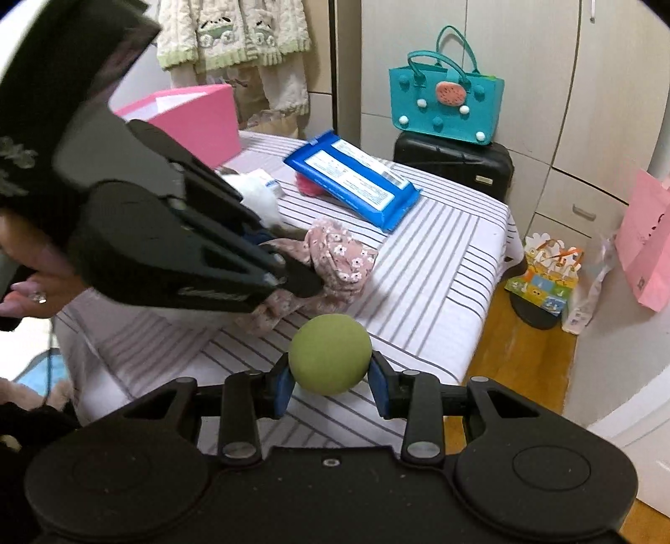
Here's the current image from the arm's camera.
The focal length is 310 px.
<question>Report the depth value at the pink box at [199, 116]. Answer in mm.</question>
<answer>Its depth is about 324 millimetres.</answer>
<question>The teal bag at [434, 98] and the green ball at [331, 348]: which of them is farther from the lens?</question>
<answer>The teal bag is further away.</answer>
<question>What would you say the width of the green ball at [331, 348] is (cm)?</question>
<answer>3.5 centimetres, roughly.</answer>
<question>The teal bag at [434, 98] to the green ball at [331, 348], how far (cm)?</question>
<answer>Just about 84.2 centimetres.</answer>
